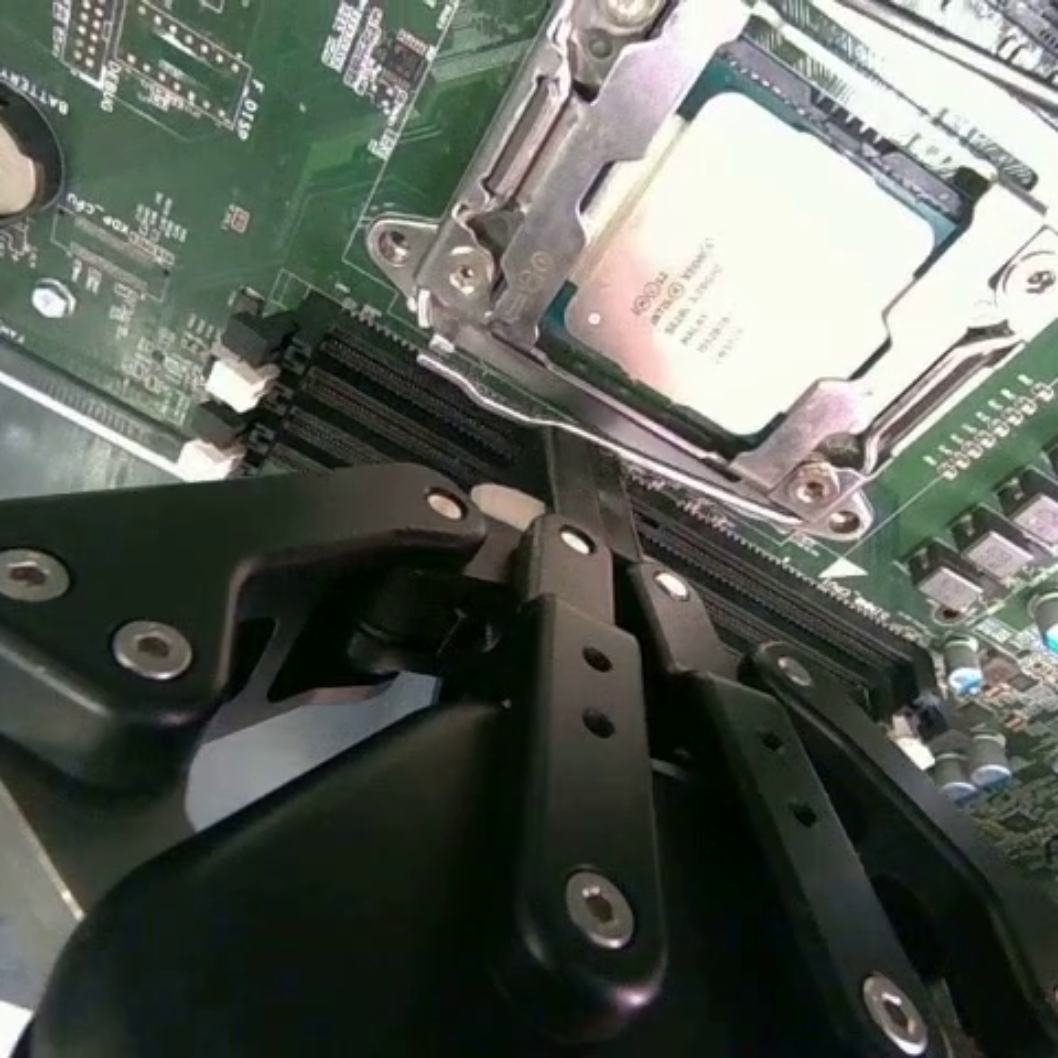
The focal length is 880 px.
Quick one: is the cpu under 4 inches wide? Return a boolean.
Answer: True
